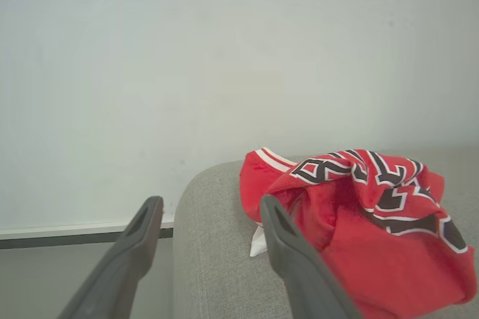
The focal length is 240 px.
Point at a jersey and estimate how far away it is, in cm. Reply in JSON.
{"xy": [375, 222], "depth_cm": 16.8}
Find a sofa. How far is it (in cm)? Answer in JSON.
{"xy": [220, 278], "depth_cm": 25.4}
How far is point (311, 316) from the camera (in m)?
0.063
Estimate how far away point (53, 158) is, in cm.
52.4
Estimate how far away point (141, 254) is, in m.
0.083
